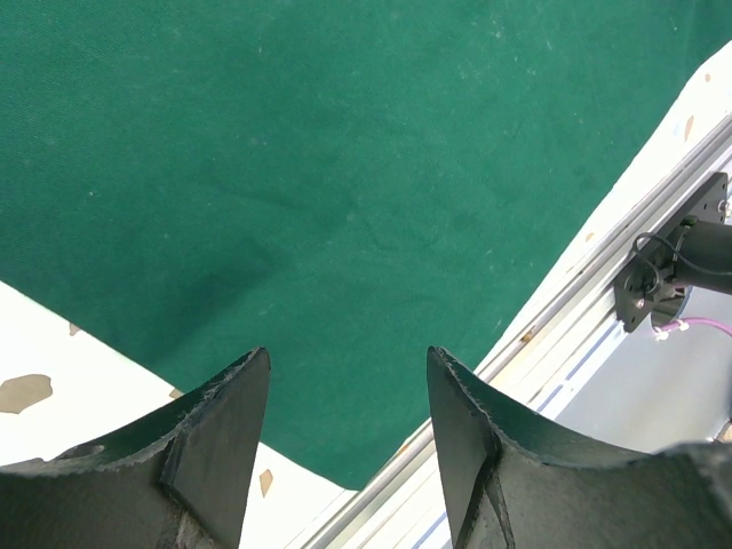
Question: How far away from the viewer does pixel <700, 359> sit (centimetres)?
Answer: 60.3 cm

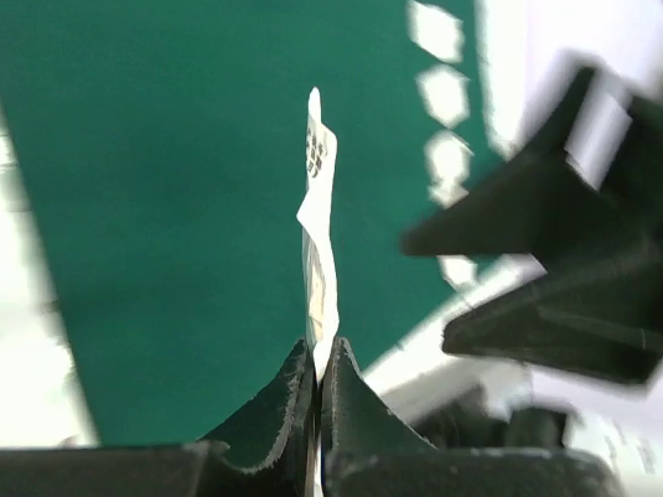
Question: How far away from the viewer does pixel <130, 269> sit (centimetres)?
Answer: 27.4 cm

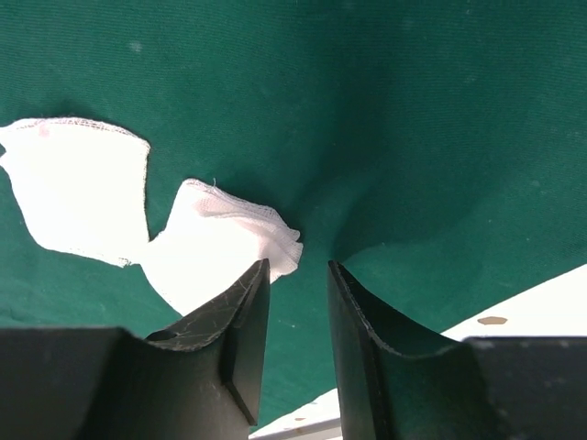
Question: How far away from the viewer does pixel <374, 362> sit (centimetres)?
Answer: 6.0 cm

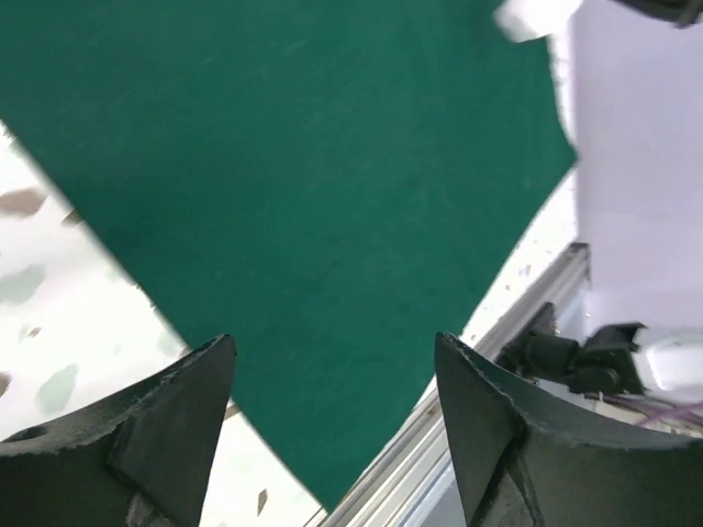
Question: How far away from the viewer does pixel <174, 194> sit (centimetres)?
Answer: 22.9 cm

